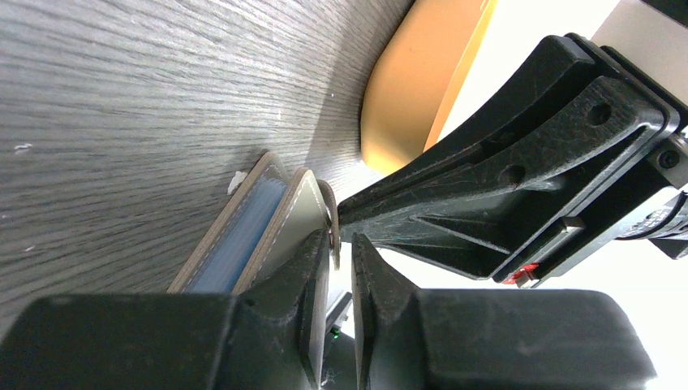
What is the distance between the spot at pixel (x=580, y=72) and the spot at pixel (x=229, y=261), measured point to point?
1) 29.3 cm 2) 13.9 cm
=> 2
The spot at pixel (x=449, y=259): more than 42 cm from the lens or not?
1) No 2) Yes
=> 1
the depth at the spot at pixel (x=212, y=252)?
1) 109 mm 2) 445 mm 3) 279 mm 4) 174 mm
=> 1
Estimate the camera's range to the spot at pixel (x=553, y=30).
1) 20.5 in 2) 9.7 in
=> 1
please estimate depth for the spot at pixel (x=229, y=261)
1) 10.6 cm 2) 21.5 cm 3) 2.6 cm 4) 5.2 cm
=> 1
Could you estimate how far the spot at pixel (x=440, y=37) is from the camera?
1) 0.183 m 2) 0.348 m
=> 1
